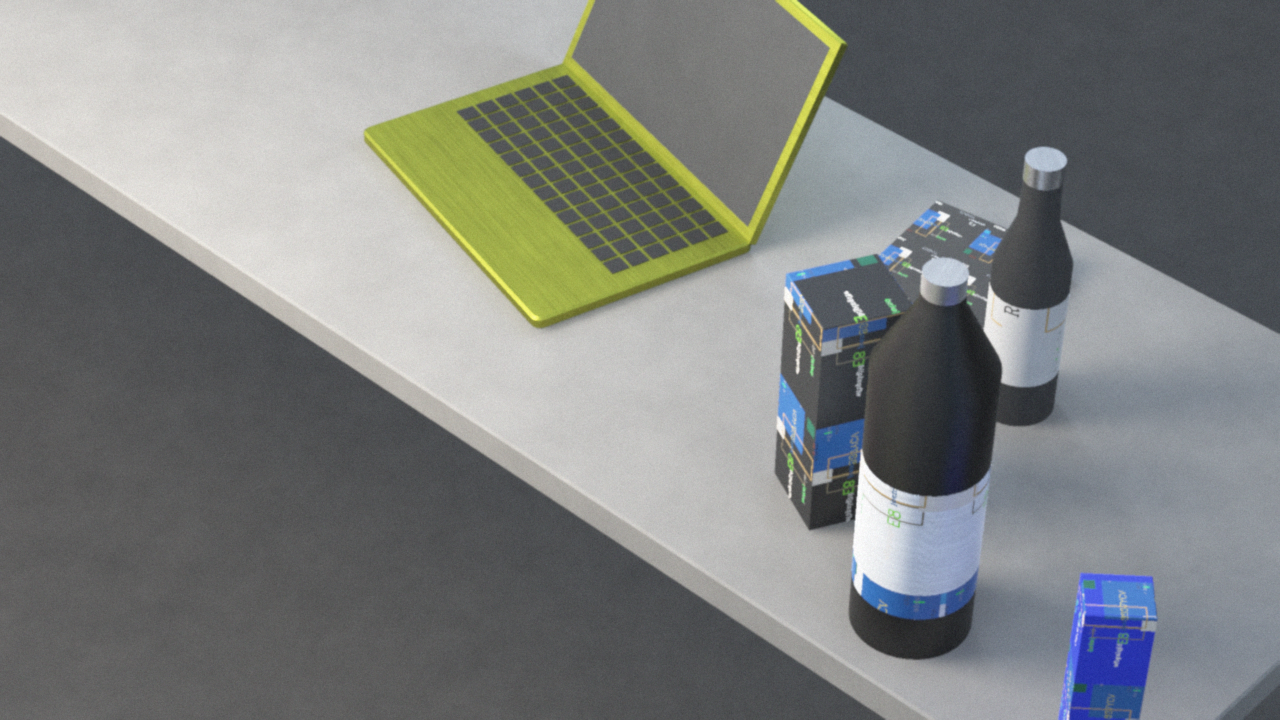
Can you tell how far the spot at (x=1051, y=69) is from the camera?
Around 378 cm

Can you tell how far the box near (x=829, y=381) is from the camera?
Around 205 cm

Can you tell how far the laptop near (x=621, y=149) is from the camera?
Around 248 cm

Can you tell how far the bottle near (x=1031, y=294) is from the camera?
Around 215 cm

